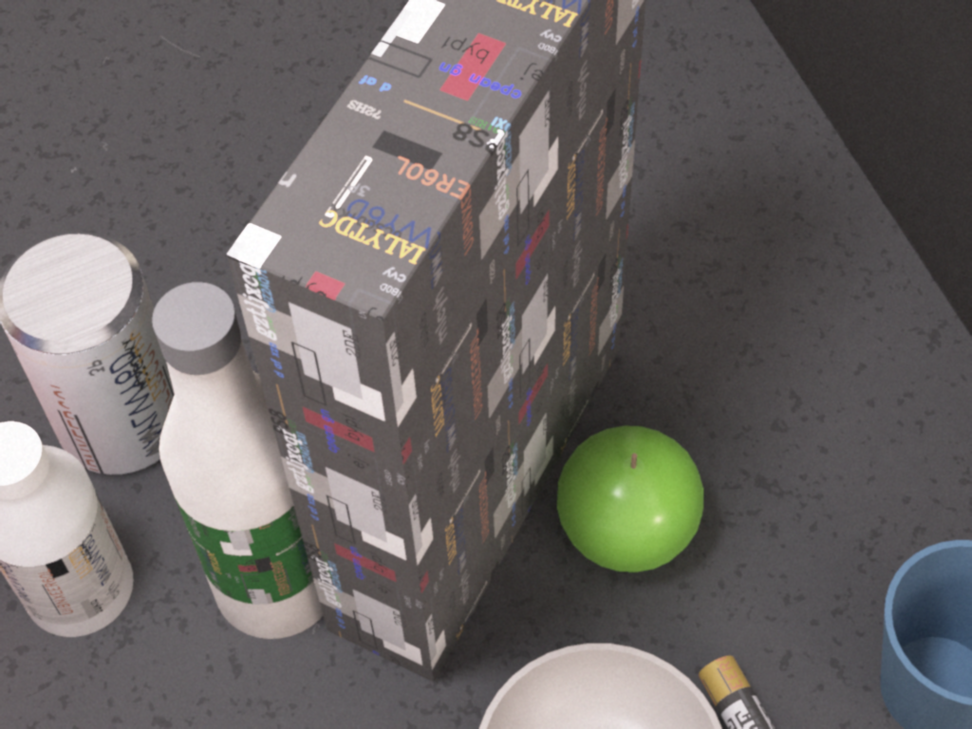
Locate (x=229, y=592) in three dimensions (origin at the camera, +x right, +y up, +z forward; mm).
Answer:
(-116, -103, 762)

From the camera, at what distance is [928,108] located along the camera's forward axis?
1.054m

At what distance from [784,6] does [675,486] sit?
55.1 centimetres

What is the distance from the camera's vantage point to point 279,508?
699 millimetres

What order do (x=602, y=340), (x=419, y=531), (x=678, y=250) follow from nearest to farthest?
(x=419, y=531), (x=602, y=340), (x=678, y=250)

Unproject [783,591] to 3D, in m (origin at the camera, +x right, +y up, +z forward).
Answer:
(0.141, -0.108, 0.805)

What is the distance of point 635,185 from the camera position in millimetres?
935

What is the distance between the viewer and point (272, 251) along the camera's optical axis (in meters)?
0.539

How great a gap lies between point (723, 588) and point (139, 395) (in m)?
0.292

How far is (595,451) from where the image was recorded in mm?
781

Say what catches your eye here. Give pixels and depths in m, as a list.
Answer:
- box [443, 300]: 0.573 m

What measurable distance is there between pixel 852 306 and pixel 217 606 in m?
0.362

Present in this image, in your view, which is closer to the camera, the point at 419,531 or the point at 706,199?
the point at 419,531

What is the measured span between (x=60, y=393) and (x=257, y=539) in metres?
0.134

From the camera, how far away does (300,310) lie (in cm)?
54.7

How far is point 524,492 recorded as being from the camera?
80.3cm

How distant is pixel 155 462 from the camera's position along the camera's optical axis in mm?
845

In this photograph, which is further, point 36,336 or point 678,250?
point 678,250
